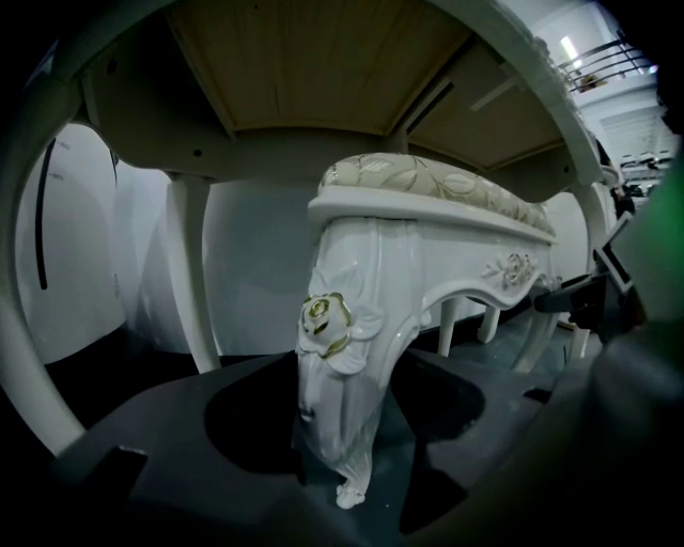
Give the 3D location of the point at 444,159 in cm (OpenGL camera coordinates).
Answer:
(25.5, 28.8, -32.1)

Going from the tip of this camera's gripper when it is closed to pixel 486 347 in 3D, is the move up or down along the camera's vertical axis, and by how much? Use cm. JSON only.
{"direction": "down", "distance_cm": 23.6}

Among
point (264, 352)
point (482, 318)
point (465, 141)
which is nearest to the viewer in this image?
point (465, 141)

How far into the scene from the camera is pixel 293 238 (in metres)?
0.37

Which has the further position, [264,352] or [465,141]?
[264,352]

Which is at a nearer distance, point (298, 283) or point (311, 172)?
point (311, 172)

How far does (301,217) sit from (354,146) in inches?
7.62

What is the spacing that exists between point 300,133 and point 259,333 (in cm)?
47.1

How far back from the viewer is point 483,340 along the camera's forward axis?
50.8cm

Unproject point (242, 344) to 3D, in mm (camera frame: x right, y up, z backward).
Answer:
(-272, -193, -372)

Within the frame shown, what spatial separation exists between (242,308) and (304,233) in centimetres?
24.3

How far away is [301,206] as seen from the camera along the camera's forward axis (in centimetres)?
36.1

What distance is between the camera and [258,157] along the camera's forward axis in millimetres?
259

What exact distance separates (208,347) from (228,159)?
0.42 metres

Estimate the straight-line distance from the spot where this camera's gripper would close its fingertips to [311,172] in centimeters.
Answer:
33.2

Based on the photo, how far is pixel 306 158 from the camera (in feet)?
0.89

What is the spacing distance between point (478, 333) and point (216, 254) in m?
0.94

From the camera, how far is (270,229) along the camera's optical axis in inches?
13.85

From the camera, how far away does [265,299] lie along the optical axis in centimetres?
37.2

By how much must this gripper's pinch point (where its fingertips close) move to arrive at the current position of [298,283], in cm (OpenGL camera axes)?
(-11.7, 2.7, -27.4)

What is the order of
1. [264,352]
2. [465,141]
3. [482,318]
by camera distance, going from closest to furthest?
1. [465,141]
2. [264,352]
3. [482,318]

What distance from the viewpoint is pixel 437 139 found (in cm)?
26.9

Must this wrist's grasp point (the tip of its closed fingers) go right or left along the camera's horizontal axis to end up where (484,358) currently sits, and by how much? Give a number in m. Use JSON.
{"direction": "right", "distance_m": 0.482}

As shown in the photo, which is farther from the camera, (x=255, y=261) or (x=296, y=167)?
(x=255, y=261)

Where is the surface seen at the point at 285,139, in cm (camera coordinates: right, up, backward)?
(-11.2, 26.1, -25.2)

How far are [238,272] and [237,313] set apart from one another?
0.10 m

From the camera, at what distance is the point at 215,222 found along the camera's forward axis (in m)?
0.32
